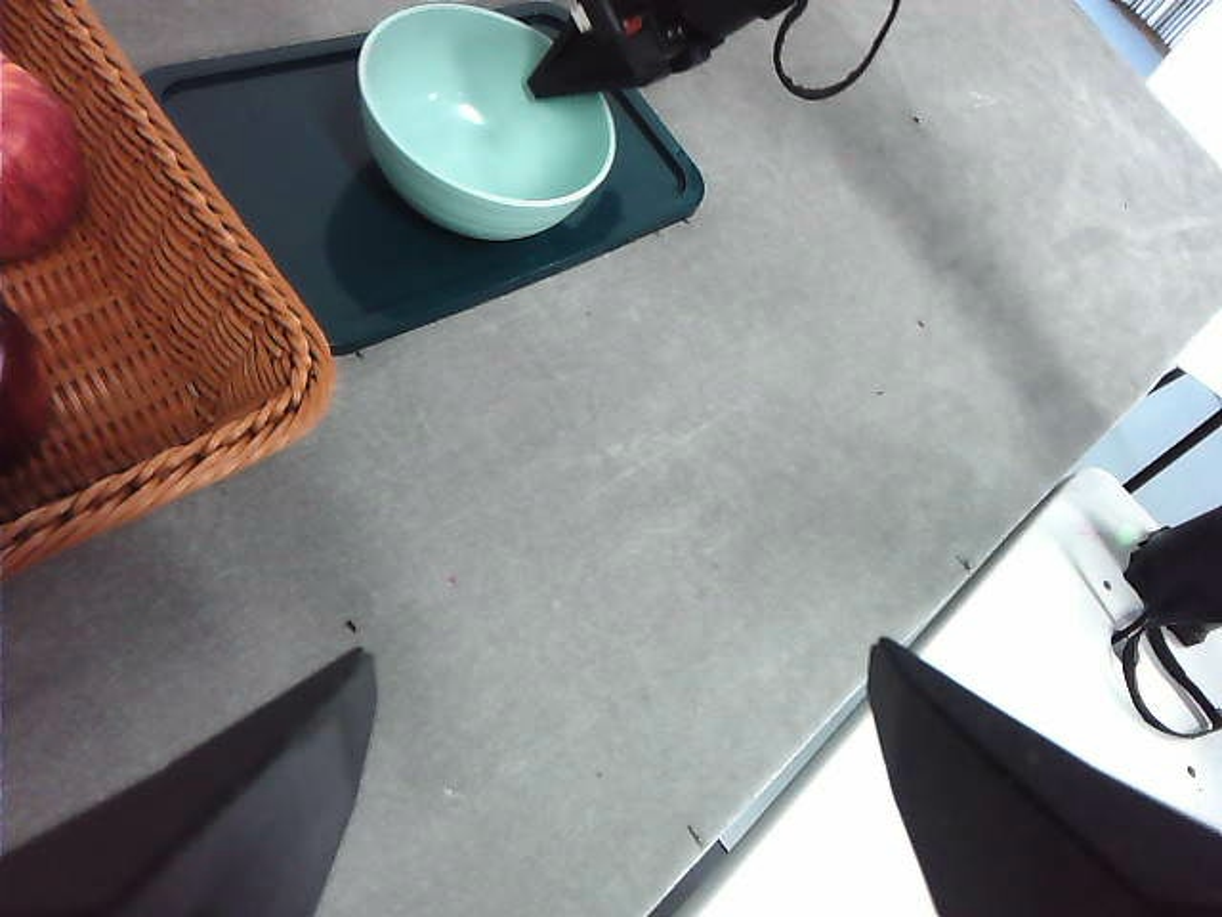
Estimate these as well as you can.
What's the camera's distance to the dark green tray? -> 0.416 m
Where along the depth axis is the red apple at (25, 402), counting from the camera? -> 0.270 m
